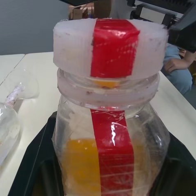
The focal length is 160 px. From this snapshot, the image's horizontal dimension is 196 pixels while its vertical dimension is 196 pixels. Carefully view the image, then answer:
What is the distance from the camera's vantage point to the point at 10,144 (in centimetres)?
21.3

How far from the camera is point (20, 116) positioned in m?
0.274

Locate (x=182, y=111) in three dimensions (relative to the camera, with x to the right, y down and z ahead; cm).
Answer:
(14.5, 2.4, 28.8)

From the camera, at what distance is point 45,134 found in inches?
2.65

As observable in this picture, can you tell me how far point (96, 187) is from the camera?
61 millimetres

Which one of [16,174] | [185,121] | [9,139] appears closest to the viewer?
[16,174]

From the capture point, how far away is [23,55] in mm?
564

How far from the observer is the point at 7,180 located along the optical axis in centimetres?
18.0

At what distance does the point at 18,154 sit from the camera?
20.6 centimetres

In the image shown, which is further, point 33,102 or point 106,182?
point 33,102

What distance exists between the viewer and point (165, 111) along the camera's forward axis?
0.944 ft

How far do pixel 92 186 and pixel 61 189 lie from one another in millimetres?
13

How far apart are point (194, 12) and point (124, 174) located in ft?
0.243

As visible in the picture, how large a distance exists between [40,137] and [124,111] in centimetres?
3.6

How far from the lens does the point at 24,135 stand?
234mm

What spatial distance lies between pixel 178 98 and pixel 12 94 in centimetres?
32.0

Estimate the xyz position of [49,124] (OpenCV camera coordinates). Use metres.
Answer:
(-0.022, 0.012, 0.073)

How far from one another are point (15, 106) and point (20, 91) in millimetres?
47

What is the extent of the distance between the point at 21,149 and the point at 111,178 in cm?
19.4

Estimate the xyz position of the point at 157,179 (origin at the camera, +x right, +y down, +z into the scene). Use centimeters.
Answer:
(2.3, 3.1, 6.3)

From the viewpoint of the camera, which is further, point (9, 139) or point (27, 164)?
point (9, 139)

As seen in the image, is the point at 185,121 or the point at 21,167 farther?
the point at 185,121

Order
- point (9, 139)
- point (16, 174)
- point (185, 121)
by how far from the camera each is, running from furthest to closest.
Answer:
point (185, 121) → point (9, 139) → point (16, 174)
